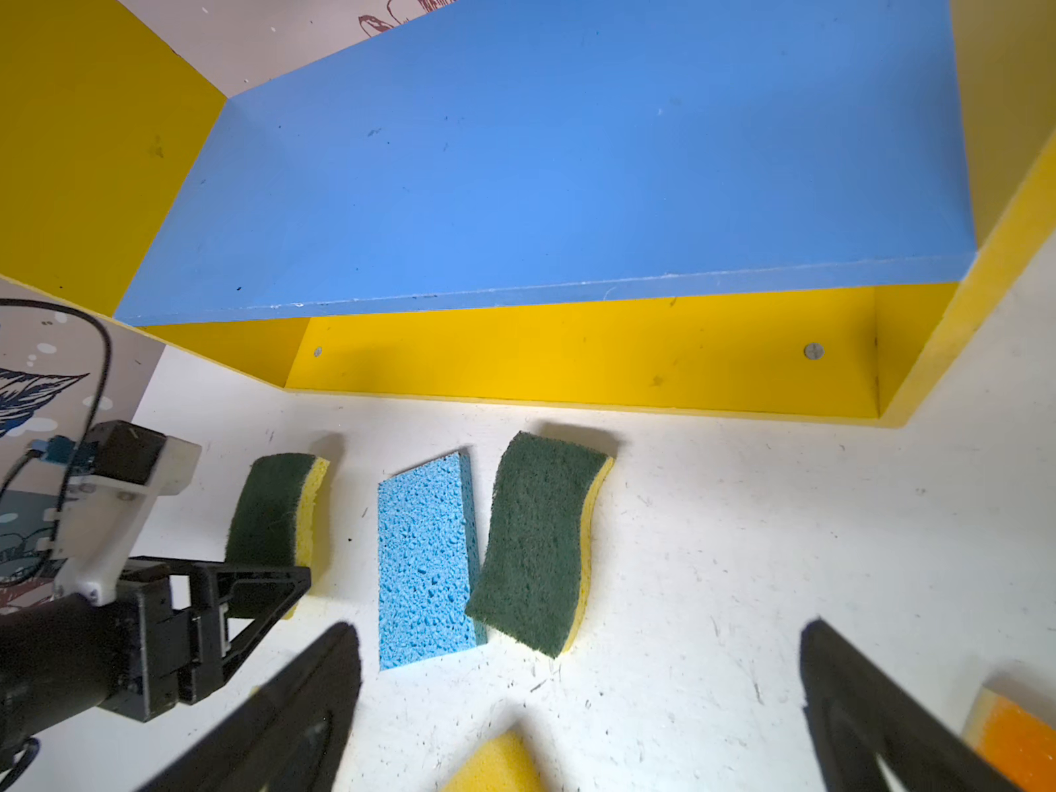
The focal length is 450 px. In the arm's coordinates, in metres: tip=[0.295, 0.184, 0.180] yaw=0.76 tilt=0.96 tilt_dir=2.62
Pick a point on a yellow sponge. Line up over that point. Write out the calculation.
Yellow sponge: pixel (500, 765)
Spot straight below the gripper: (700, 628)
Error right in the picture ~ -0.105 m
Error up in the picture ~ -0.061 m
Picture right, in the arm's axes = (cos(yaw), sin(yaw)) = (cos(0.76), sin(0.76)) = (0.725, 0.689)
Picture up, in the arm's axes = (-sin(yaw), cos(yaw)) = (-0.689, 0.725)
Move = error right * picture right + error up * picture up = -0.105 * (0.725, 0.689) + (-0.061) * (-0.689, 0.725) = (-0.034, -0.117) m
New position = tip + move = (0.295, 0.184) + (-0.034, -0.117) = (0.261, 0.067) m
Distance to move = sqrt((-0.034)**2 + (-0.117)**2) = 0.122 m
Lined up before the move (within 0.02 m)? 0.122 >= 0.02, so no
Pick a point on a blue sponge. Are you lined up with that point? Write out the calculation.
Blue sponge: pixel (426, 499)
Spot straight below the gripper: (700, 628)
Error right in the picture ~ -0.183 m
Error up in the picture ~ 0.075 m
Picture right, in the arm's axes = (cos(yaw), sin(yaw)) = (cos(0.76), sin(0.76)) = (0.725, 0.689)
Picture up, in the arm's axes = (-sin(yaw), cos(yaw)) = (-0.689, 0.725)
Move = error right * picture right + error up * picture up = -0.183 * (0.725, 0.689) + 0.075 * (-0.689, 0.725) = (-0.184, -0.072) m
New position = tip + move = (0.295, 0.184) + (-0.184, -0.072) = (0.111, 0.112) m
Distance to move = sqrt((-0.184)**2 + (-0.072)**2) = 0.198 m
Lined up (within 0.02 m)? 0.198 >= 0.02, so no
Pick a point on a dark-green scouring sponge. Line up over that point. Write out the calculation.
Dark-green scouring sponge: pixel (536, 573)
Spot straight below the gripper: (700, 628)
Error right in the picture ~ -0.088 m
Error up in the picture ~ 0.026 m
Picture right, in the arm's axes = (cos(yaw), sin(yaw)) = (cos(0.76), sin(0.76)) = (0.725, 0.689)
Picture up, in the arm's axes = (-sin(yaw), cos(yaw)) = (-0.689, 0.725)
Move = error right * picture right + error up * picture up = -0.088 * (0.725, 0.689) + 0.026 * (-0.689, 0.725) = (-0.082, -0.042) m
New position = tip + move = (0.295, 0.184) + (-0.082, -0.042) = (0.213, 0.142) m
Distance to move = sqrt((-0.082)**2 + (-0.042)**2) = 0.092 m
Lined up before the move (within 0.02 m)? 0.092 >= 0.02, so no
